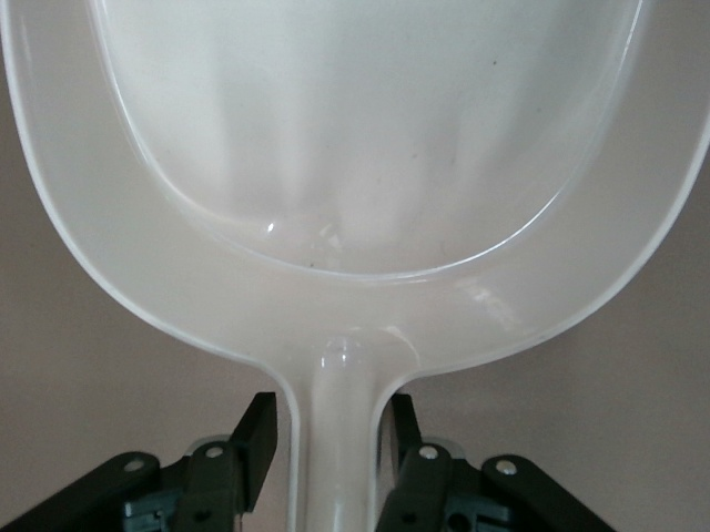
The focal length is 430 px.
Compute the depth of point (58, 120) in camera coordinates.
About 140 millimeters.
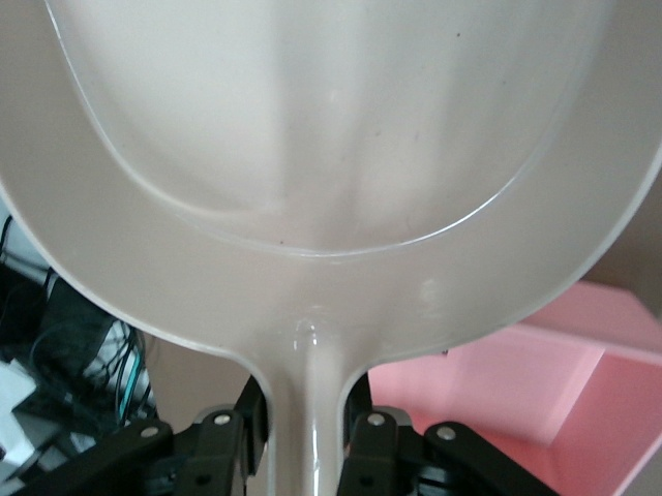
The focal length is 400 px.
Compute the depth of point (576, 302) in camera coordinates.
About 318 millimeters.
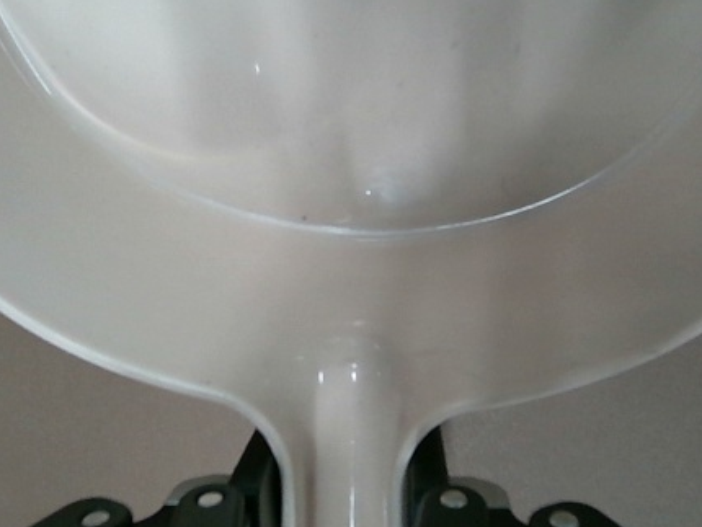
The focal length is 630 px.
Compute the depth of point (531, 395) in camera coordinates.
About 141 millimeters.
